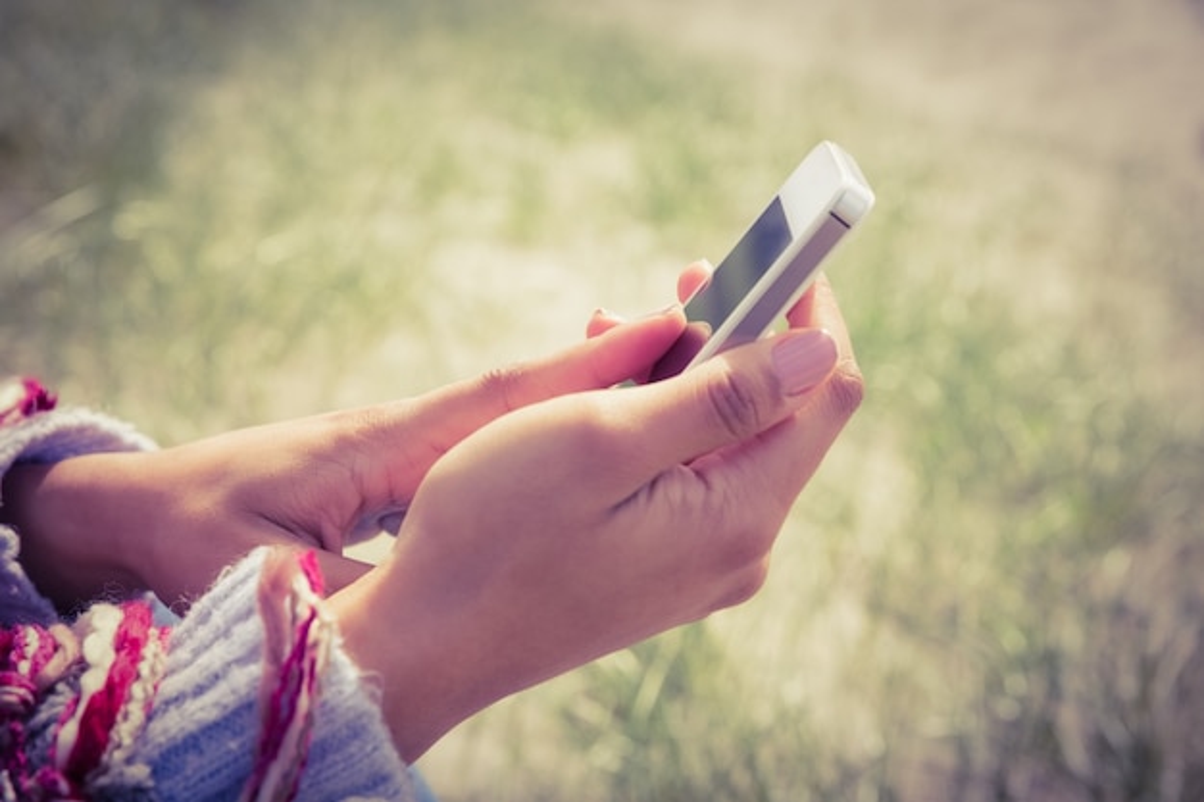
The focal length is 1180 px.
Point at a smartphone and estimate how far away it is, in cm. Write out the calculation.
Location: (772, 258)
Edge pixels: (656, 379), (854, 162)
Size in pixels = √((854 - 656)² + (379 - 162)²) = 294 px
True size ≈ 8.3 cm
Depth = focal length · true size / size in pixels = 1180 · 8.3 / 294 = 33.3 cm
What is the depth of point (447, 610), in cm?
29.8
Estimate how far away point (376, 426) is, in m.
0.357
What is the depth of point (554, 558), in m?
0.303
